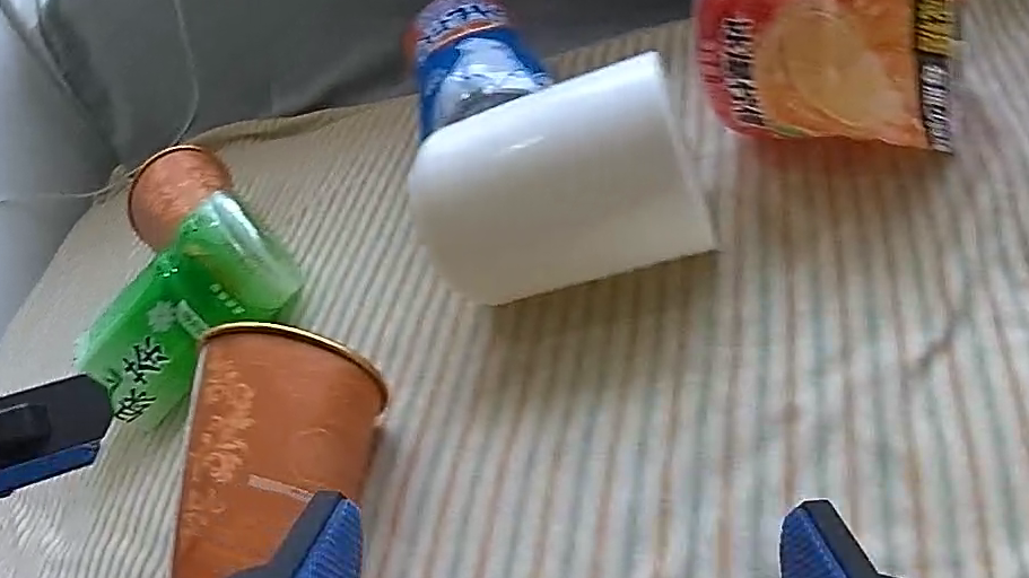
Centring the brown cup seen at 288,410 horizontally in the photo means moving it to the right.
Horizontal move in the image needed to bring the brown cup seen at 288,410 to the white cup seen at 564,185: right.
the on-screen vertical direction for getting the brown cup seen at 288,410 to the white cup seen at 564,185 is up
